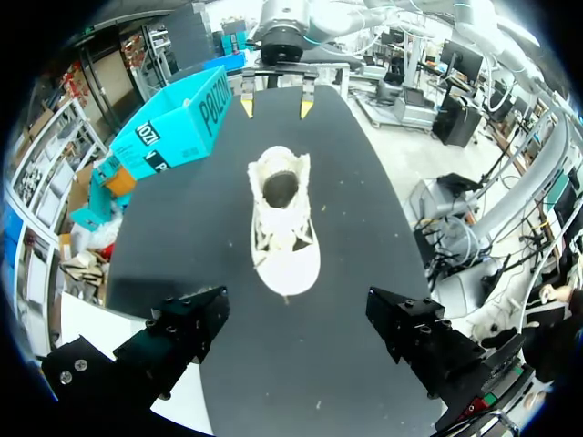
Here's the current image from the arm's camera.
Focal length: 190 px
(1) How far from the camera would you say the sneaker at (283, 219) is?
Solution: about 234 millimetres
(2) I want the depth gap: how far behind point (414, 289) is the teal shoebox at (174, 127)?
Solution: about 76 millimetres
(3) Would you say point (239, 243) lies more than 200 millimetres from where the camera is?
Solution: yep
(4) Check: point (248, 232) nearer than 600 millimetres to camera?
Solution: yep
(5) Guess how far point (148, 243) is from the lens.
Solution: about 321 millimetres
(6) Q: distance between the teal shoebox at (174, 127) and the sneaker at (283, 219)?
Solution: about 353 millimetres
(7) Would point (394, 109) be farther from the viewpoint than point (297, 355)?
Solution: yep
